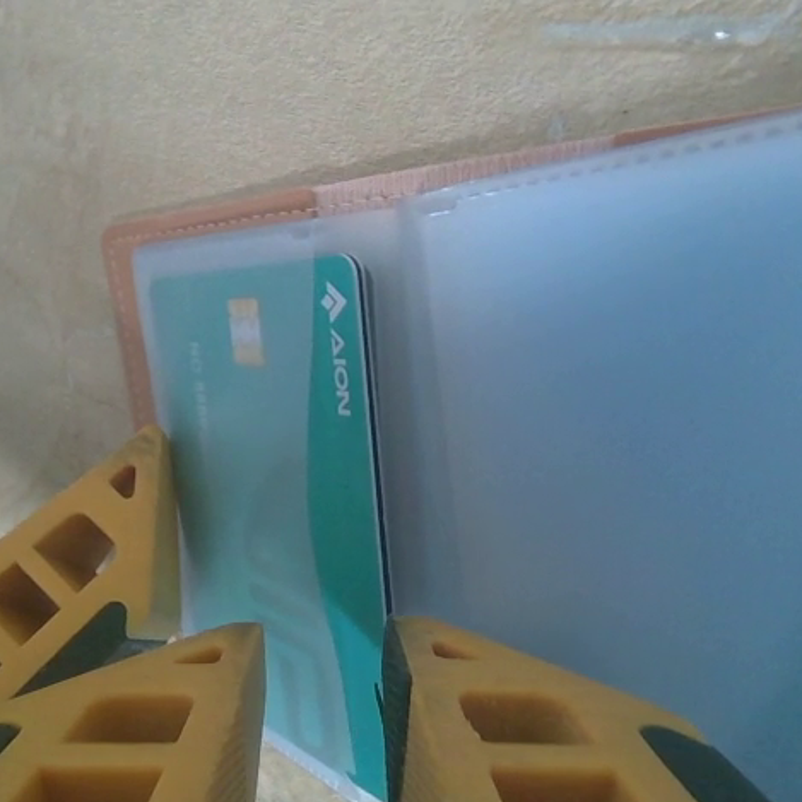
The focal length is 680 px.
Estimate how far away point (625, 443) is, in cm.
8.0
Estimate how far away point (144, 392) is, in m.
0.146
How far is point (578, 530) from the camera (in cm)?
8.6
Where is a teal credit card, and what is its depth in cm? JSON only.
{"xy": [257, 351], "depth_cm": 11.2}
